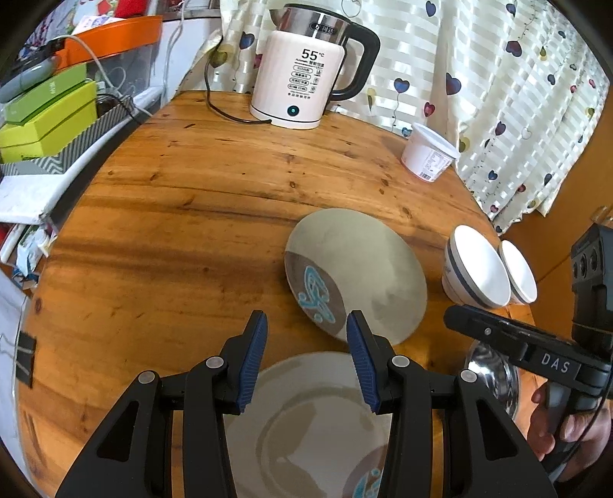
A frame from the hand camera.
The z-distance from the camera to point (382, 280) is 8.9 inches.
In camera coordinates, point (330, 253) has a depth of 8.8 inches.
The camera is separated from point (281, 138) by 13.7 inches.
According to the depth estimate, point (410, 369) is 2.8 inches from the camera.
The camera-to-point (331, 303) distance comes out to 7.4 inches.
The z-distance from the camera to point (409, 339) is 8.1 inches.
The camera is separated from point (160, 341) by 5.7 inches.
